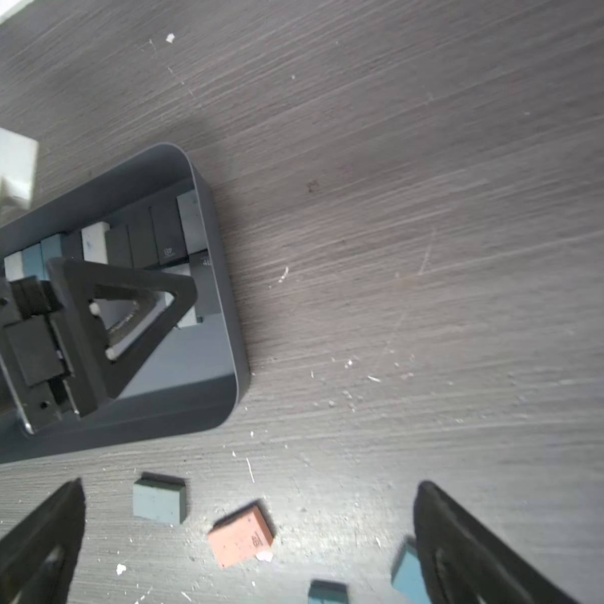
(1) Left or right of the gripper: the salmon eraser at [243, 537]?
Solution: I'd say left.
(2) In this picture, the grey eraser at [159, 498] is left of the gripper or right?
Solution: left
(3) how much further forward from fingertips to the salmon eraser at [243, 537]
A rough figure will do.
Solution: 9 cm from the fingertips.
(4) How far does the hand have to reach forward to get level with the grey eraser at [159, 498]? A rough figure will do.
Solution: Roughly 12 cm ahead of the tips.
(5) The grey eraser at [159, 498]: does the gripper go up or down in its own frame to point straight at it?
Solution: Move down.
